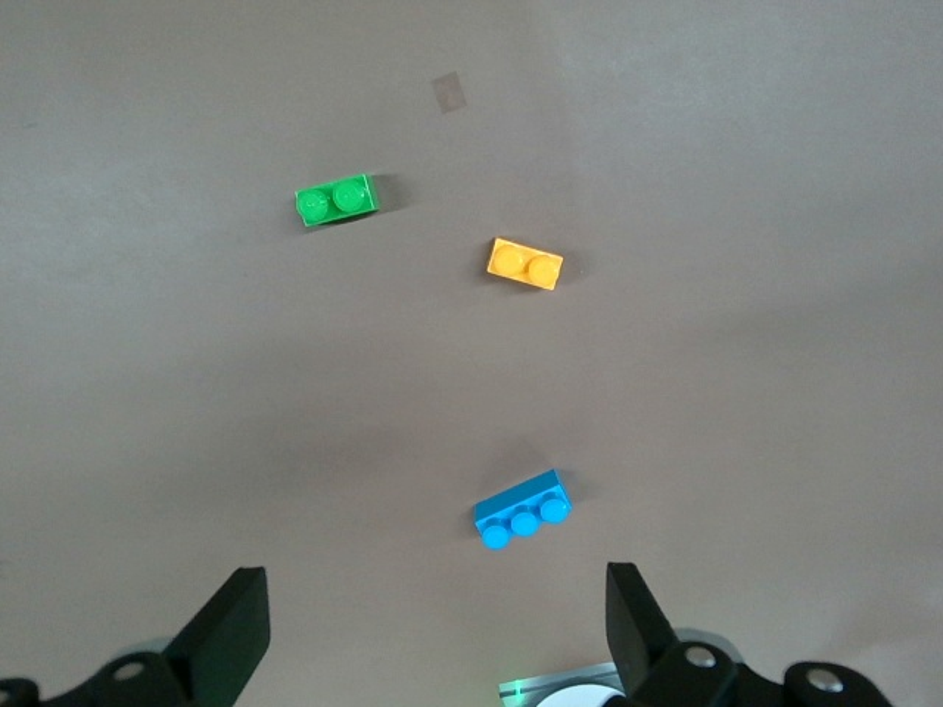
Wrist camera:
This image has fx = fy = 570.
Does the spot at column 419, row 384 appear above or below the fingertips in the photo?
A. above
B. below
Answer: A
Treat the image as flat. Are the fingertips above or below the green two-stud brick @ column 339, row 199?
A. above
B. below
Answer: B
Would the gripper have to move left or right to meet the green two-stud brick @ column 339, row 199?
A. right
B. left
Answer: B
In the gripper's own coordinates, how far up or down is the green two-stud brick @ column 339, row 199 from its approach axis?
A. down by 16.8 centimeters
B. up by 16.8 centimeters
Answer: B
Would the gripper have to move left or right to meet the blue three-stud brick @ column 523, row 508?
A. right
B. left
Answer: A
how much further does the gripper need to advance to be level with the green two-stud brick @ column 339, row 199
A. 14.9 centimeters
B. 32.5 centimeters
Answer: B
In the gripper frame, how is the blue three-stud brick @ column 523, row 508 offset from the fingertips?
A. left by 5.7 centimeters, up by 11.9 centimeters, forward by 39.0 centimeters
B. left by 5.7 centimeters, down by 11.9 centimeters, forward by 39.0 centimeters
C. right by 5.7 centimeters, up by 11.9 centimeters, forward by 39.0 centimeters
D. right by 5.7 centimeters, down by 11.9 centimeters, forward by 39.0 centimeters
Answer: D
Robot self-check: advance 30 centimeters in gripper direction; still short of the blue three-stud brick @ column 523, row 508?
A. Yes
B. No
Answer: A
